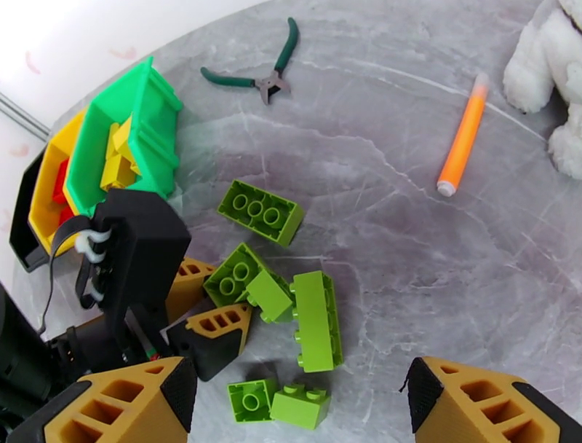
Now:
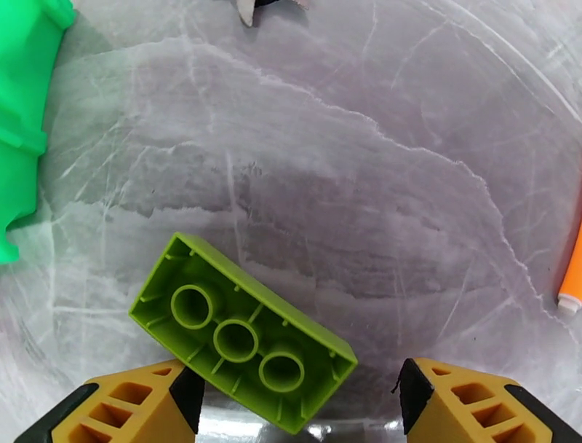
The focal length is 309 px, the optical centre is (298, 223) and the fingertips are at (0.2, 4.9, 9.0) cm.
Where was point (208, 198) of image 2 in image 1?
[255, 171]
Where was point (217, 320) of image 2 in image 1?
[249, 204]
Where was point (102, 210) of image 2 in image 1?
[210, 184]
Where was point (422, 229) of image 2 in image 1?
[338, 166]
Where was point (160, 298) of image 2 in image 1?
[229, 203]
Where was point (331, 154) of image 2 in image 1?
[300, 146]
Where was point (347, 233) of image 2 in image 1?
[306, 172]
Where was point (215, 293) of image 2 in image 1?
[249, 195]
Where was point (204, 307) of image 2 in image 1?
[244, 200]
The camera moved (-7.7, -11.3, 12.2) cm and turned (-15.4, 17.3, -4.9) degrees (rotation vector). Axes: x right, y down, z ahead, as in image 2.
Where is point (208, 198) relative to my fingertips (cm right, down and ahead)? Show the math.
In image 1: (255, 171)
Lens distortion: small
Corrected for the turn = (255, 171) rotated by (15.4, -17.3, 4.9) degrees = (152, 60)
Shift in y = 60 - 198 = -138 px
Pixels from centre = 60 - 223 = -163 px
Depth = (focal length · move down - pixels from centre · move ahead) / shift = (309 · (-11.3) - (-163) · 12.2) / (-138) = (-3491.7 - (-1988.6)) / (-138) = -1503.1 / (-138) = 10.9 cm
Right of the camera = (x - centre x) · depth / focal length = (208 - 298) · 10.9 / 309 = -3.2 cm
Down from the camera = (y - centre y) · depth / focal length = (198 - 223) · 10.9 / 309 = -0.9 cm
Offset = (right, down, depth) - fingertips = (-3.2, -0.9, 10.9) - (0.2, 4.9, 9.0) = (-3.4, -5.8, 1.9) cm
If I closed now, would that point be between the fingertips? no
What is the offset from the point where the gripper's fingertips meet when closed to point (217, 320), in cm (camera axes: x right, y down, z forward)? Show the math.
In image 1: (249, 204)
Lens distortion: small
Corrected for the turn = (249, 204) rotated by (15.4, -17.3, 4.9) degrees = (144, 100)
Shift in y = 100 - 320 = -220 px
Pixels from centre = 100 - 223 = -123 px
Depth = (focal length · move down - pixels from centre · move ahead) / shift = (309 · (-11.3) - (-123) · 12.2) / (-220) = (-3491.7 - (-1500.6)) / (-220) = -1991.1 / (-220) = 9.1 cm
Right of the camera ≈ -2.5 cm
Down from the camera ≈ 3.0 cm
Offset = (right, down, depth) - fingertips = (-2.5, 3.0, 9.1) - (0.2, 4.9, 9.0) = (-2.7, -1.9, 0.1) cm
If I closed now, would that point be between the fingertips? maybe
